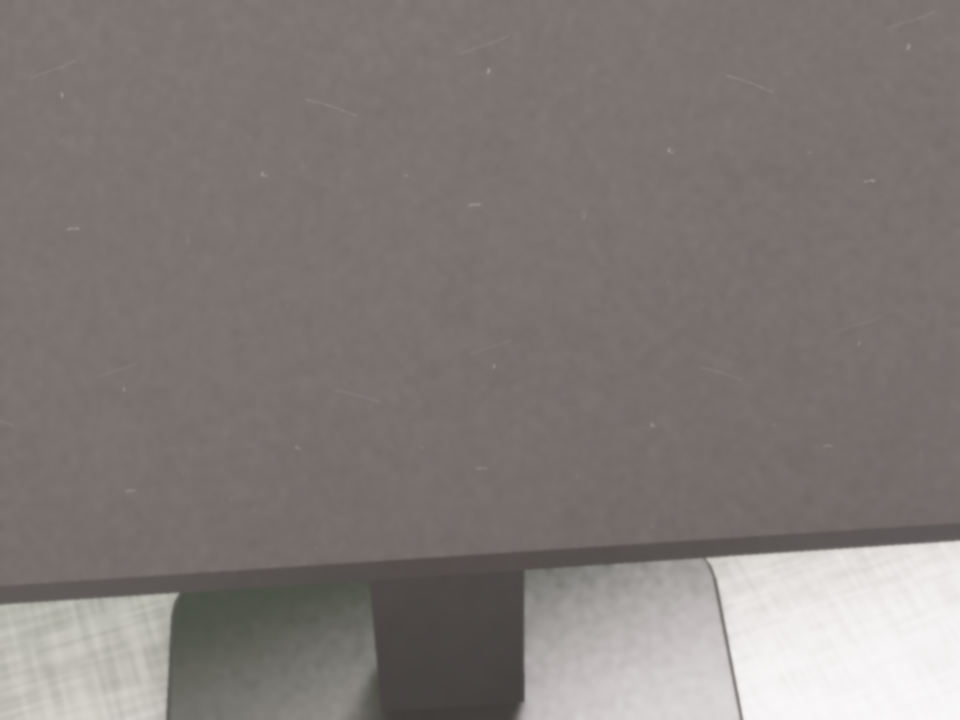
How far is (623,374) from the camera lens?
627mm

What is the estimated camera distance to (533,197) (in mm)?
572

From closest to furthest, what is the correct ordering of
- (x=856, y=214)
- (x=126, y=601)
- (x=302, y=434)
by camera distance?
(x=856, y=214) < (x=302, y=434) < (x=126, y=601)

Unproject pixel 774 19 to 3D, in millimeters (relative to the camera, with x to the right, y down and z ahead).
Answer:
(78, -91, 534)

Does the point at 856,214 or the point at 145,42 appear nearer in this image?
the point at 145,42

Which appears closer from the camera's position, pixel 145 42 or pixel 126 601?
pixel 145 42

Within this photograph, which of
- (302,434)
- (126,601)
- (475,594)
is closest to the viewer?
(302,434)

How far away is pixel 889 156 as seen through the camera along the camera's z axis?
0.571 m

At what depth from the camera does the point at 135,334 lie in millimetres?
600

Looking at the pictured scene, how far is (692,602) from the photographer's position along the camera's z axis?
800 mm

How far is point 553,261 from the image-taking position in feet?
1.938

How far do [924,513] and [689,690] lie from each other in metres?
0.133

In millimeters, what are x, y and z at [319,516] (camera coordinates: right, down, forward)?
(-53, 52, 666)

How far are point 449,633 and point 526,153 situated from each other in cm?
23.5

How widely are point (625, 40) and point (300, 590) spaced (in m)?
0.344

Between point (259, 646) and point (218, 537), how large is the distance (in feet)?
0.426

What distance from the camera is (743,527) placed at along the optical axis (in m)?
0.686

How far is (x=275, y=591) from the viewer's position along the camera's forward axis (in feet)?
2.649

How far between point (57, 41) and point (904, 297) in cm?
26.3

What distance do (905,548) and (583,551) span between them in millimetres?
199

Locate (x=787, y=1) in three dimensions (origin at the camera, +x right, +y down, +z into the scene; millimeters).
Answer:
(81, -95, 530)

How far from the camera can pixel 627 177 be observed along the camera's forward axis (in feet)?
1.869

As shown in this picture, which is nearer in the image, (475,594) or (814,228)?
(814,228)
